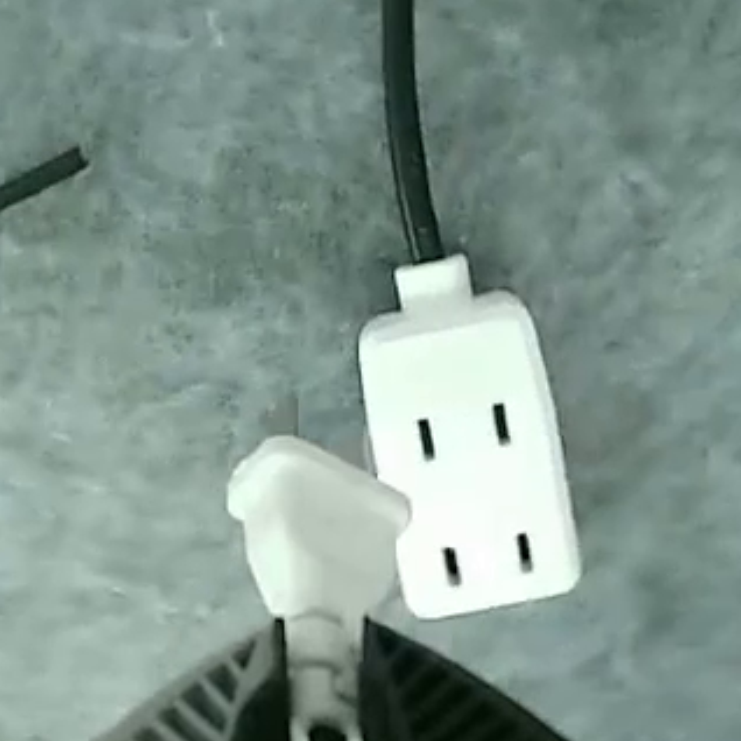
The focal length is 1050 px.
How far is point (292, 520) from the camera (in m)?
0.14
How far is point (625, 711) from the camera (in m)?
0.20
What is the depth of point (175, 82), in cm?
16.8
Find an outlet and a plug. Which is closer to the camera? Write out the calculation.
Outlet: at (467, 467), depth ≈ 16.8 cm
Plug: at (318, 525), depth ≈ 13.7 cm
Comparison: 13.7 < 16.8
Closer: plug
